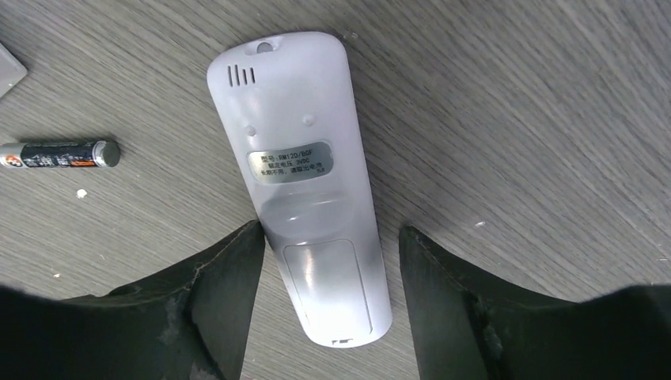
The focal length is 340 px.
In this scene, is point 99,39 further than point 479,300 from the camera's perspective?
Yes

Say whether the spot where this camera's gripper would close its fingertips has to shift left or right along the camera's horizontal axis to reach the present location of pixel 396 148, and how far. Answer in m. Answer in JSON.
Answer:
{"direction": "right", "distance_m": 0.025}

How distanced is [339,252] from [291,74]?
0.069m

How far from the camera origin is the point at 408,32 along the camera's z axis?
0.108 meters

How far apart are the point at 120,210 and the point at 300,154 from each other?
0.096m

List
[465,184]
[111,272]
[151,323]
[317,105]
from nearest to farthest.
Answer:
[151,323] → [317,105] → [465,184] → [111,272]

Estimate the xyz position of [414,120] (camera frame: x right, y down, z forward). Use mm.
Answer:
(28, -26, 124)

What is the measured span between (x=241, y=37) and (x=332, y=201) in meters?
0.063

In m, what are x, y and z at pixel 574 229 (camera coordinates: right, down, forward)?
(0.103, 0.017, 0.147)

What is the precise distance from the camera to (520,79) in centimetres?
11.4

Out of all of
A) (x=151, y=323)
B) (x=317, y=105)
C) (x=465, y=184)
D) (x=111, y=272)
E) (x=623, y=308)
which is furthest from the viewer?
(x=111, y=272)

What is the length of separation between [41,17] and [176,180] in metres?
0.068

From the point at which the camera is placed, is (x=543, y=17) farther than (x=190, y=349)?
Yes

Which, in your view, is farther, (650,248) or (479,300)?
(650,248)

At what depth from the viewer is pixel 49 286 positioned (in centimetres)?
18.2

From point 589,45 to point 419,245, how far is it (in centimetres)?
8.3

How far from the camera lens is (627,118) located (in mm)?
120

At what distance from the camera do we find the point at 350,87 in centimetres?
11.1

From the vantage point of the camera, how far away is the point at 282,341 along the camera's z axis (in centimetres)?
19.9

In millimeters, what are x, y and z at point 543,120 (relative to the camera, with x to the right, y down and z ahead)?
(74, -25, 122)

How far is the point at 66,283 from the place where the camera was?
0.593ft

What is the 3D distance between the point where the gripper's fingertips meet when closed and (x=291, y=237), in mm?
23

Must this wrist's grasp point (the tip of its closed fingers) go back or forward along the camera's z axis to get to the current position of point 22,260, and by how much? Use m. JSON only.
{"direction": "forward", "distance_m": 0.023}

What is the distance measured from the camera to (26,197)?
151mm

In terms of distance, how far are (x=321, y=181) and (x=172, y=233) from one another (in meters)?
0.085

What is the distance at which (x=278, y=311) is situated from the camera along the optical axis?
184 millimetres

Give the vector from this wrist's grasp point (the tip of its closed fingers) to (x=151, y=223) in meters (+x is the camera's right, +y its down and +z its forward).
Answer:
(-0.082, -0.002, 0.006)
